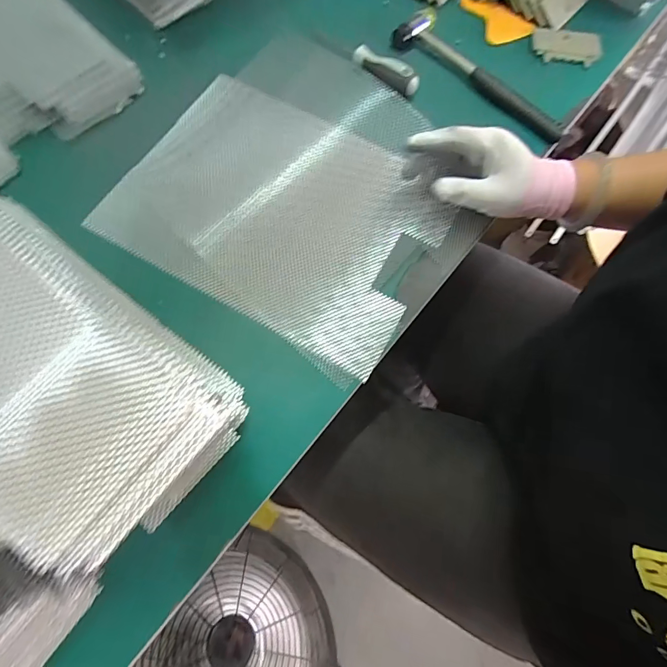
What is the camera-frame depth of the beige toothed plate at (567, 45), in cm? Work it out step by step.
Edges: (531, 42), (602, 51)
Real size parallel to the image plane ≈ 9.3 cm
Size in the image = sqrt((602 - 531)^2 + (51 - 42)^2) = 72 px
Focal length ≈ 390 px
Distance from the camera = focal length * real size / size in the image = 390 * 9.3 / 72 = 50.4 cm
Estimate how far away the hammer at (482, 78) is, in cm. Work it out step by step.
Edges: (395, 28), (563, 131)
Real size parallel to the image plane ≈ 24.4 cm
Size in the image = sqrt((563 - 395)^2 + (131 - 28)^2) = 197 px
Distance from the camera = focal length * real size / size in the image = 390 * 24.4 / 197 = 48.3 cm
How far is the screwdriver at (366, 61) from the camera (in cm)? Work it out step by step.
Edges: (315, 33), (414, 95)
Real size parallel to the image plane ≈ 14.1 cm
Size in the image = sqrt((414 - 315)^2 + (95 - 33)^2) = 117 px
Distance from the camera = focal length * real size / size in the image = 390 * 14.1 / 117 = 47.0 cm
